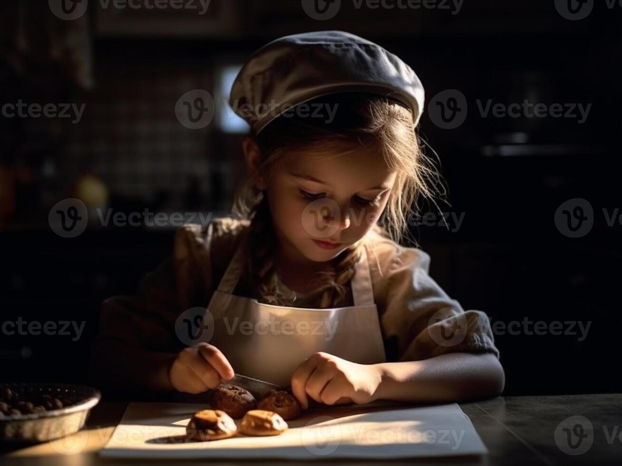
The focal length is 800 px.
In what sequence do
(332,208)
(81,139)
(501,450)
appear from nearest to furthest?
(501,450) → (332,208) → (81,139)

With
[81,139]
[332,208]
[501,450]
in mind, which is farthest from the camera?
[81,139]

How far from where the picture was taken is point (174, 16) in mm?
3048

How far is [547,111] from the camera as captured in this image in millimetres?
3047

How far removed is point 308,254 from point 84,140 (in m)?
2.38

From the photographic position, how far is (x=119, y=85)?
3.31 m

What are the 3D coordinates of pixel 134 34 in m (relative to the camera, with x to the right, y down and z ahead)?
(-0.68, -0.76, 3.06)

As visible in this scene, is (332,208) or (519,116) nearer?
(332,208)

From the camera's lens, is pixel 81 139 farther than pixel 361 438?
Yes

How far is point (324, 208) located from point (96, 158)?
2.44m

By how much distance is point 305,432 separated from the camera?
0.89 m

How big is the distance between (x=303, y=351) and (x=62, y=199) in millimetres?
2237

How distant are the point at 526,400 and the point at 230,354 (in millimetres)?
453

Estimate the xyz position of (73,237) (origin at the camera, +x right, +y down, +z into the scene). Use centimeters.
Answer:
(-80, 1, 268)

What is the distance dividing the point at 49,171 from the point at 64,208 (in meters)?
0.19

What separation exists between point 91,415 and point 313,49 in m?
0.56

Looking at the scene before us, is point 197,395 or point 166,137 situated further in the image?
point 166,137

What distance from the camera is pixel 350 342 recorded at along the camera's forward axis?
1228mm

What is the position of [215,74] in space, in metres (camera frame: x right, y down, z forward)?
(-0.40, -0.66, 3.32)

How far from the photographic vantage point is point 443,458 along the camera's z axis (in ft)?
2.64

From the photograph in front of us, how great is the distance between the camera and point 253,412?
0.90 m

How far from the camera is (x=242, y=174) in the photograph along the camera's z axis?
3360mm

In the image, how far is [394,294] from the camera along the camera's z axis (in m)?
1.25
